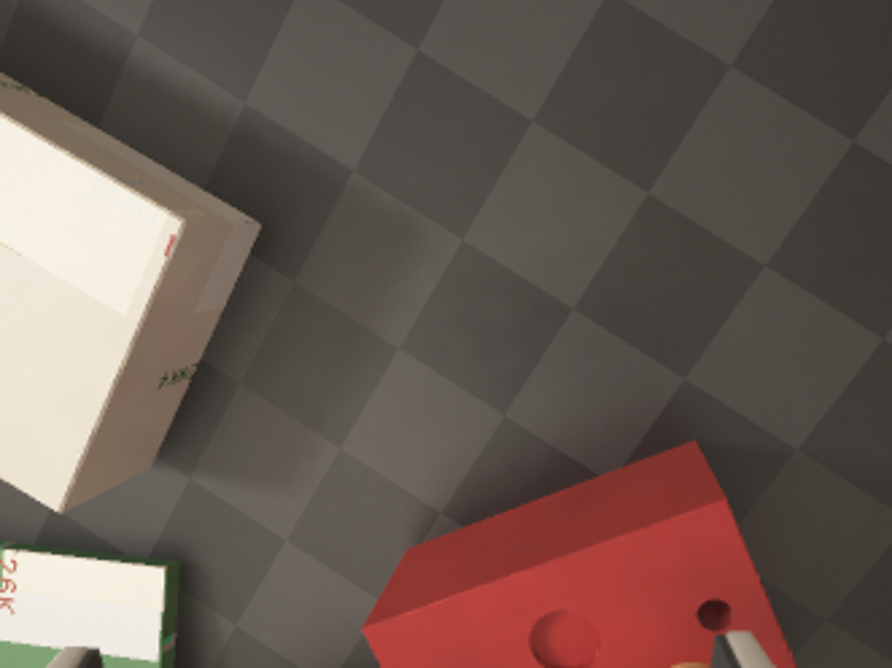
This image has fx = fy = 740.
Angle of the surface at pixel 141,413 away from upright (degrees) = 0
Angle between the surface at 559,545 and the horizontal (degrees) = 89
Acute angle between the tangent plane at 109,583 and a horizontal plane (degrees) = 10
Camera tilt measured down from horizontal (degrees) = 77
